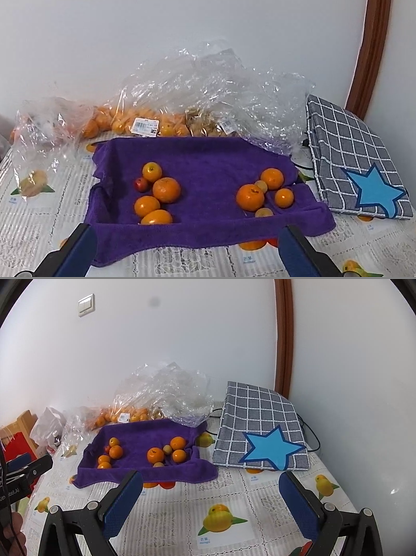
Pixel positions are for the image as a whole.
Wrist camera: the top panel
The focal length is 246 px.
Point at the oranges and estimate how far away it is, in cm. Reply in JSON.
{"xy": [167, 190], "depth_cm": 36.0}
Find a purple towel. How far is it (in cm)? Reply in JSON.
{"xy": [204, 170], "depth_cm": 44.5}
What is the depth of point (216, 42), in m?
0.54
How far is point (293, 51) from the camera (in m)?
0.57
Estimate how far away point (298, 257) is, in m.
0.09
